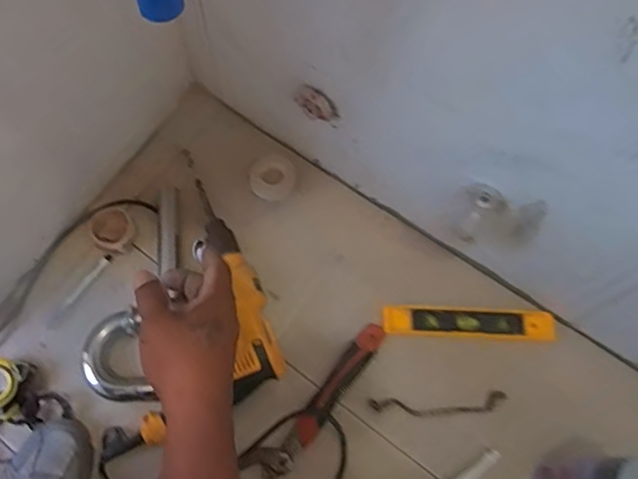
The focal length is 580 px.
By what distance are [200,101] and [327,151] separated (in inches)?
9.09

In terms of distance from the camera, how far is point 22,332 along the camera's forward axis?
76.8 centimetres

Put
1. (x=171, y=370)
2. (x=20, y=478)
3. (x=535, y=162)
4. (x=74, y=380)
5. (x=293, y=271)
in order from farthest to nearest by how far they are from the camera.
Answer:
(x=293, y=271), (x=74, y=380), (x=20, y=478), (x=535, y=162), (x=171, y=370)

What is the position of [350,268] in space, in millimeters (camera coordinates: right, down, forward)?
(45, 40, 826)

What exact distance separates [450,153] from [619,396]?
1.179ft

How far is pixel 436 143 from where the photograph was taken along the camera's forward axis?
0.65 meters

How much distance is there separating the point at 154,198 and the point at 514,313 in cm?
53.3

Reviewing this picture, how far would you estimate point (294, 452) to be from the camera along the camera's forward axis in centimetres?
72.2

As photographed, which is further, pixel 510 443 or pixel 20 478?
pixel 510 443

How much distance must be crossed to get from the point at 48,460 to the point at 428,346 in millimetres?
493

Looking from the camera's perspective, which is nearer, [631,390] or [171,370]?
[171,370]

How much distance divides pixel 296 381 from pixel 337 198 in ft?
0.91

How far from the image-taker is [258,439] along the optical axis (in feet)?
2.27

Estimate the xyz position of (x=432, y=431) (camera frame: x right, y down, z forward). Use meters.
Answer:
(0.145, 0.245, 0.752)

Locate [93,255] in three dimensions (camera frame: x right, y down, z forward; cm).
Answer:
(-32.0, 2.3, 80.6)

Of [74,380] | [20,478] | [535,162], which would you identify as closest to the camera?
[535,162]

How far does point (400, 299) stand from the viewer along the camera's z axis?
787mm

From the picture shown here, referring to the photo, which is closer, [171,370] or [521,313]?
[171,370]

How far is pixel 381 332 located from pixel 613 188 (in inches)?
13.32

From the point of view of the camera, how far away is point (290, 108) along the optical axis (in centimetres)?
78.6

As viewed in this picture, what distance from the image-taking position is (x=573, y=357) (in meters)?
0.78

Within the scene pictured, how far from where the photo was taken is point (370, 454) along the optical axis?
0.75 m

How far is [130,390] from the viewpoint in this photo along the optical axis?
0.75 m
